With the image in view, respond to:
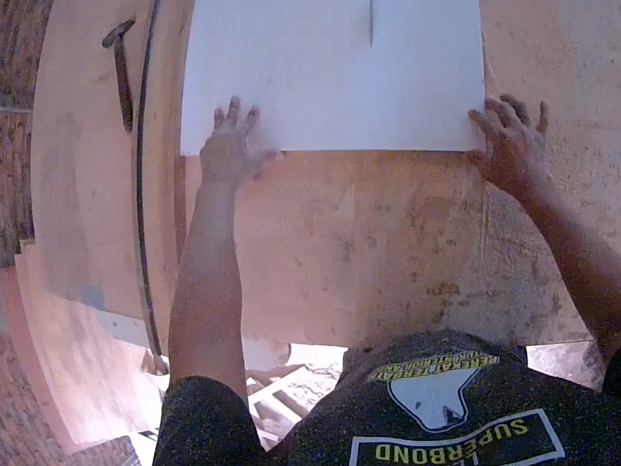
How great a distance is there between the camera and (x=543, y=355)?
1142 millimetres

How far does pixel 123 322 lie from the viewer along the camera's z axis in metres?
0.740

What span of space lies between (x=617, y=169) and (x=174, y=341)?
2.350ft

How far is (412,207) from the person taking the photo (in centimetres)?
54.0

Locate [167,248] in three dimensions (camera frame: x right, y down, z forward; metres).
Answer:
(-0.279, 0.031, 0.640)

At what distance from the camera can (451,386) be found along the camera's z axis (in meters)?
0.275

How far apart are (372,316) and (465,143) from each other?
1.073 ft

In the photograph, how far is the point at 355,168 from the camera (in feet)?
1.817

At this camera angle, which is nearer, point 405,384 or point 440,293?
point 405,384

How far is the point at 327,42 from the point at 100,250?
0.684m

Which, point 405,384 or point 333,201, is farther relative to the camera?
point 333,201

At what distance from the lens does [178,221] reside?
2.060ft

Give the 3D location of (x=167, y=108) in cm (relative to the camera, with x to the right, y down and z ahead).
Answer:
(-28.3, -23.2, 60.5)

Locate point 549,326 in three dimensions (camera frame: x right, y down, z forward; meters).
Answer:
(0.414, 0.173, 0.498)

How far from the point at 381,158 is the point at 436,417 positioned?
403mm

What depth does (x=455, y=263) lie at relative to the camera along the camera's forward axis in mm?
533

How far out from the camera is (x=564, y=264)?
0.358 m

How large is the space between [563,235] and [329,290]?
1.255 ft

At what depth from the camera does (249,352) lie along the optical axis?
0.665 meters

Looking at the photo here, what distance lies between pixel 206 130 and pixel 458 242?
0.475 meters
